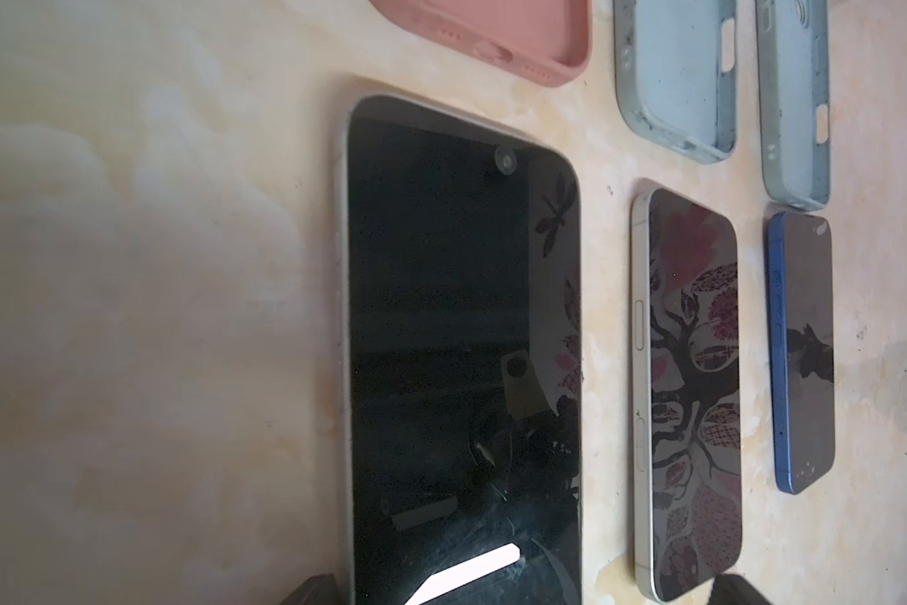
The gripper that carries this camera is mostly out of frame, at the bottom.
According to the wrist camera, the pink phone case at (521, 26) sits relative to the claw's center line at 112 millimeters up.
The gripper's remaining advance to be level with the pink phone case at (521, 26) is 98 millimeters.
